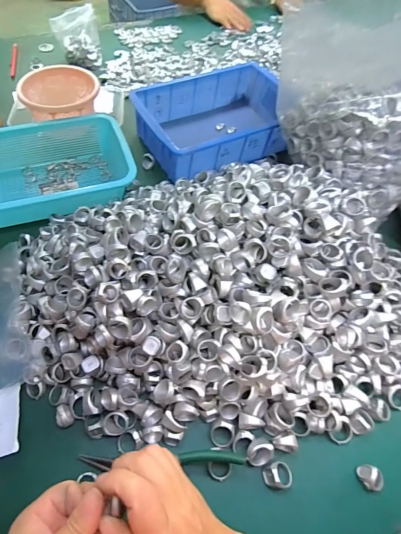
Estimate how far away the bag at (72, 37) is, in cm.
78.0
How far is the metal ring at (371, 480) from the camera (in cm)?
33.0
